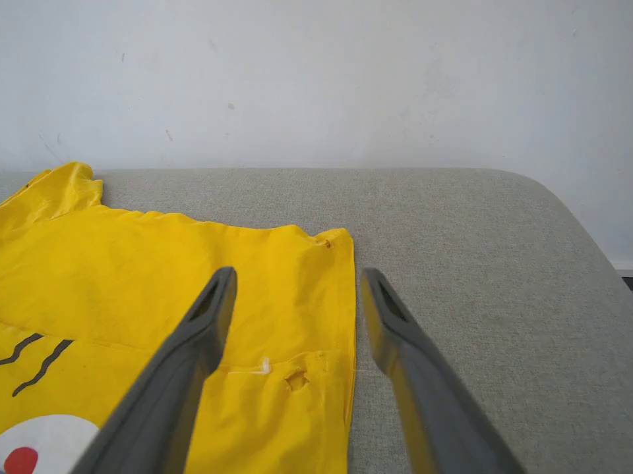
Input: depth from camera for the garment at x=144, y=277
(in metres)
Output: 0.28 m
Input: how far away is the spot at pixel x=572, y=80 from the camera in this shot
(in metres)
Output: 0.45 m
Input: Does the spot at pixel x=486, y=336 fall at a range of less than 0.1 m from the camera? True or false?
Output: False
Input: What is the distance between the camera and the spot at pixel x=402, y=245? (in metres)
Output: 0.32 m
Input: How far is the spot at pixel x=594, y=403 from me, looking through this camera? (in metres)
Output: 0.21 m
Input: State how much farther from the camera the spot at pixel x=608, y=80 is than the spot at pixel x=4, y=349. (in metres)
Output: 0.22 m
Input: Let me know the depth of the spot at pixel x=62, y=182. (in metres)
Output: 0.39 m
